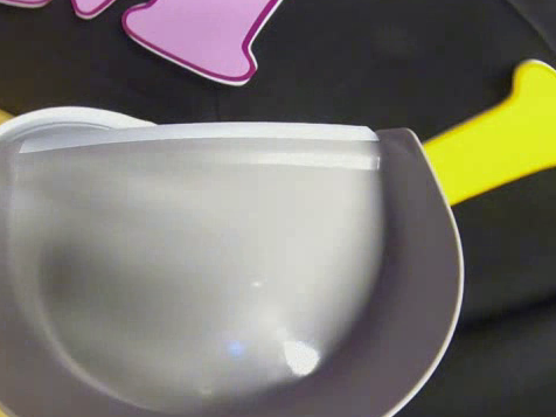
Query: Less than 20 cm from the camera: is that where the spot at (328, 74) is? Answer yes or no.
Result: no
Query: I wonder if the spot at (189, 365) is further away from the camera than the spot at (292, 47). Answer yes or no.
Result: no
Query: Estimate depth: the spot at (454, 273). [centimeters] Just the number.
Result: 12.1
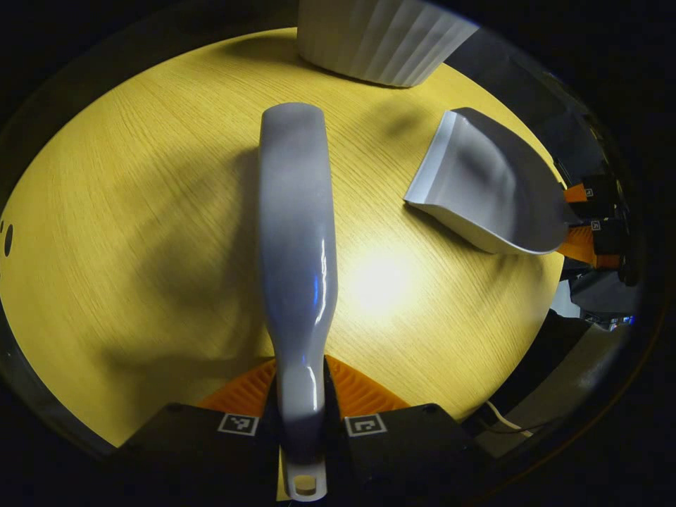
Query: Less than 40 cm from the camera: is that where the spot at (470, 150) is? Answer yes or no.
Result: yes
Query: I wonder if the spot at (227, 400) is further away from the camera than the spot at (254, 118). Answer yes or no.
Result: no
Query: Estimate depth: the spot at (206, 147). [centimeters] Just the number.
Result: 12.6
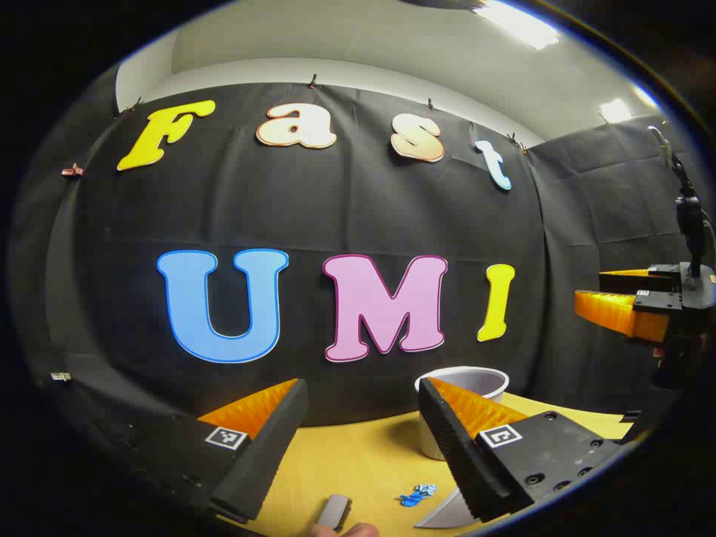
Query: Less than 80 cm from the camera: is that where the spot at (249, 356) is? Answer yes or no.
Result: yes
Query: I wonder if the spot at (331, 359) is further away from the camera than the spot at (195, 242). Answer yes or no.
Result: yes
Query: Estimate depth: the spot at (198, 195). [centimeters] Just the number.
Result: 40.5
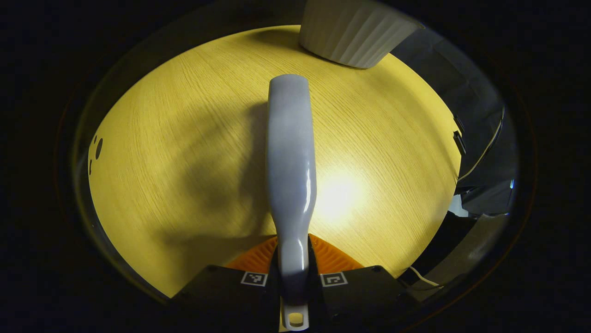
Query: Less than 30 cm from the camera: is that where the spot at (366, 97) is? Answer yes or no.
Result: yes
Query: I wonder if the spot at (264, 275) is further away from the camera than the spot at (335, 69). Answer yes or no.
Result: no
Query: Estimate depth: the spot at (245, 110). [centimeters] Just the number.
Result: 14.4
